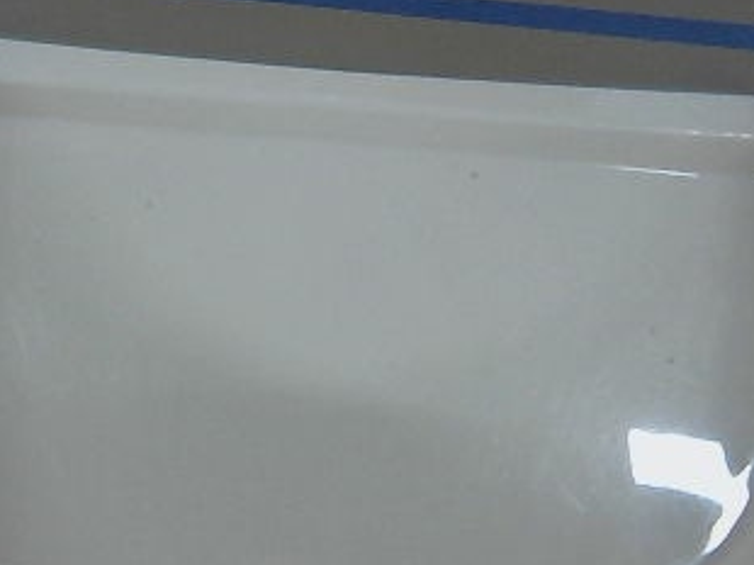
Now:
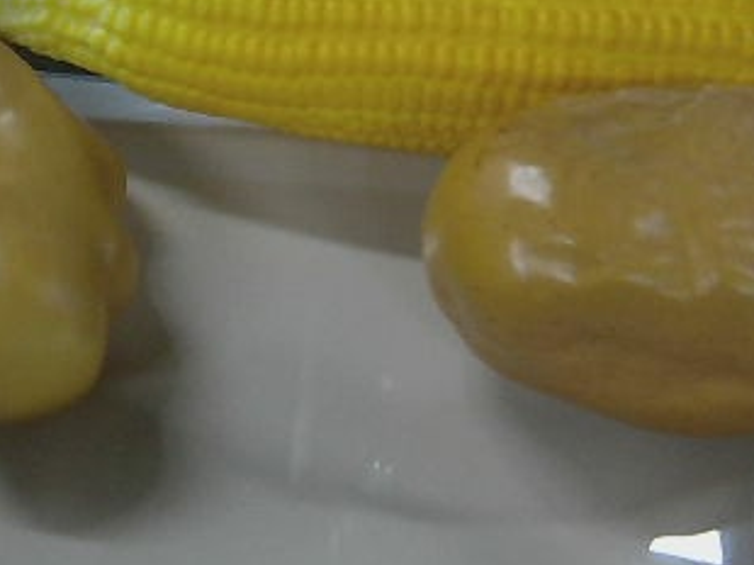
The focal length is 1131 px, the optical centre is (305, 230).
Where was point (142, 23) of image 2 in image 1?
moved
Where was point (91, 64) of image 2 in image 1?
moved
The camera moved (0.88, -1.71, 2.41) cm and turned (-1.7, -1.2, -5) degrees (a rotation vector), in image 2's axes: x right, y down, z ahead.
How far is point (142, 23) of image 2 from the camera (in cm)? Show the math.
Same point in image 1: it moved, so can't triangulate
Depth by eye ≈ 21.5 cm
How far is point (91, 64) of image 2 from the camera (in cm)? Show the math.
Same point in image 1: it moved, so can't triangulate
Depth by eye ≈ 22.3 cm
